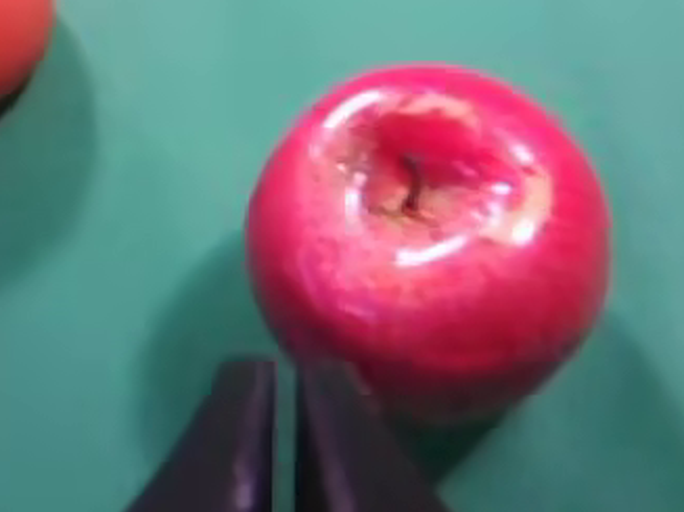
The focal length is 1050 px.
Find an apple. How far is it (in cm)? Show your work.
Position in the image: (429, 230)
Edge pixels: (275, 149), (593, 325)
Size in pixels = √((593 − 275)² + (325 − 149)²) = 363 px
True size ≈ 7.4 cm
Distance = focal length × true size ÷ size in pixels = 1050 × 7.4 ÷ 363 = 21.4 cm
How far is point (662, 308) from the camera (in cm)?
26.1
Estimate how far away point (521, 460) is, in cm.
25.0
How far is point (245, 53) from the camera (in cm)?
30.8
